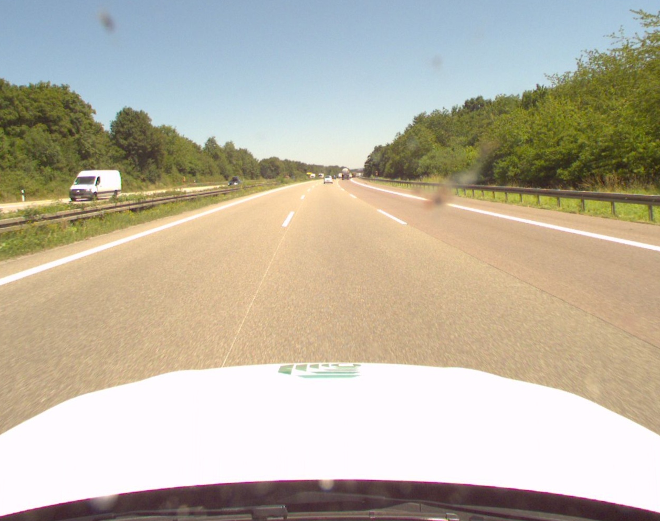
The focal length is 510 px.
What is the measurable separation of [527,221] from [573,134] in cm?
1822

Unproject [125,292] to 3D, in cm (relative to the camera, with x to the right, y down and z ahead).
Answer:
(-280, 40, 703)

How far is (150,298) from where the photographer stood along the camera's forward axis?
671cm

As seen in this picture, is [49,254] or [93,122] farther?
[93,122]

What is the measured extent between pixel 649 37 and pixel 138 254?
3107cm

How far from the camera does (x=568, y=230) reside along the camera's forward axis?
13.8 meters

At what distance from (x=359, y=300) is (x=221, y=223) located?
39.4ft

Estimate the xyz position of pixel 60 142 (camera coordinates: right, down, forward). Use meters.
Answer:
(-33.47, -14.34, 60.40)

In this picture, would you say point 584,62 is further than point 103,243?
Yes

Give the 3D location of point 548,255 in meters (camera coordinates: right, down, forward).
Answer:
(3.93, -0.13, 9.47)

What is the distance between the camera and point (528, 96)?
6640 centimetres

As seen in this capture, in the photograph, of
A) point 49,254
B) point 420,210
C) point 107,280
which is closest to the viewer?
point 107,280

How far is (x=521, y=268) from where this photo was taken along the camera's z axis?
27.3 feet

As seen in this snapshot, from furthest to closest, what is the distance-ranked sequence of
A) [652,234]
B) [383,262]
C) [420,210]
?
[420,210] → [652,234] → [383,262]

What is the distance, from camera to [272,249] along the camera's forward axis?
10789mm

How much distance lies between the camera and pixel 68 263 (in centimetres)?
971

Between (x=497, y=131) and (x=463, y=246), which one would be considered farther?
(x=497, y=131)

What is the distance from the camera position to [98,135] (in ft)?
243

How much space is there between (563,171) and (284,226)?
816 inches

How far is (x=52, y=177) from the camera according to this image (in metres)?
57.2

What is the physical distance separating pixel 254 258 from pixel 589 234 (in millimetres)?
8429

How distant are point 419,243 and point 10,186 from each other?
49.7 m

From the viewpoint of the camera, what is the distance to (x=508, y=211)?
65.3 ft
